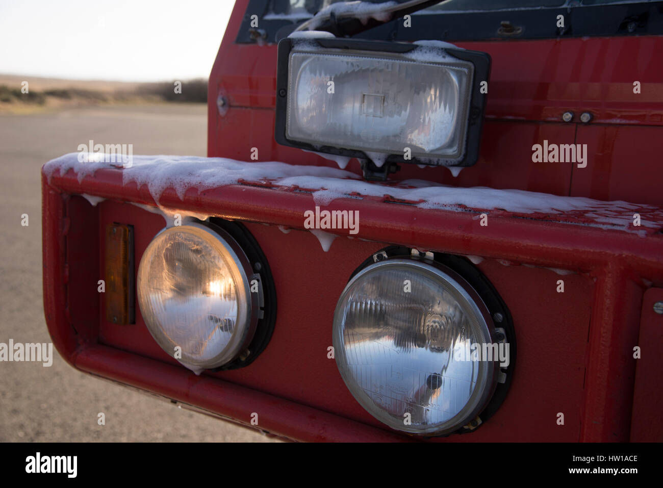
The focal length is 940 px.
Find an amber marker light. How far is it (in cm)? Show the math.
Location: (120, 274)
Opposite edges: (119, 223), (120, 323)
Span in the image = √((120 − 119)² + (323 − 223)²) = 100 px
True span ≈ 12.0 cm
Distance = focal length × true span ÷ span in the image = 940 × 12.0 ÷ 100 = 112.8 cm
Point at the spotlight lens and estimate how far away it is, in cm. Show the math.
Location: (414, 347)
Opposite edges: (371, 266), (457, 429)
Span in the image = √((457 − 371)² + (429 − 266)²) = 184 px
True span ≈ 17.4 cm
Distance = focal length × true span ÷ span in the image = 940 × 17.4 ÷ 184 = 88.9 cm
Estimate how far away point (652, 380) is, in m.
0.784
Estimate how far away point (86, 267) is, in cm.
116.0
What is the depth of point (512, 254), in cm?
81.0
